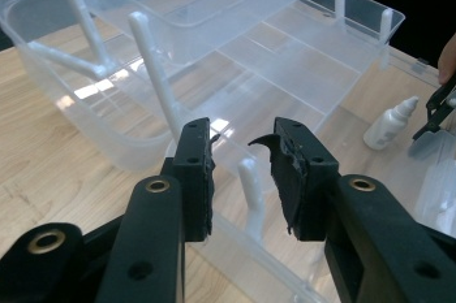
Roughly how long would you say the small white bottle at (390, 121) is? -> 88 mm
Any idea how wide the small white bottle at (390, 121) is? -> 29 mm
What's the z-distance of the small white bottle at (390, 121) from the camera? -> 343 mm
